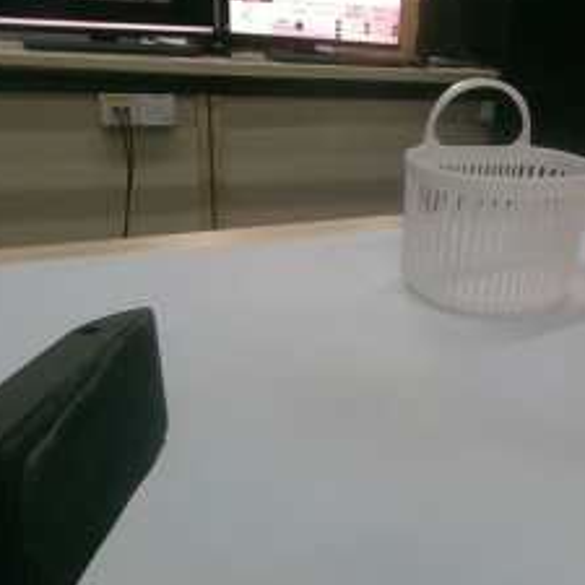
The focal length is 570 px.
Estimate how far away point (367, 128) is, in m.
1.604
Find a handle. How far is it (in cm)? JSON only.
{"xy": [479, 81], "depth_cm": 39.1}
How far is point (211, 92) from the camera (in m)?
1.376
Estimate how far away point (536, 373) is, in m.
0.316
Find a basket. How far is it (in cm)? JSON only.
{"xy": [497, 198], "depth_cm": 33.3}
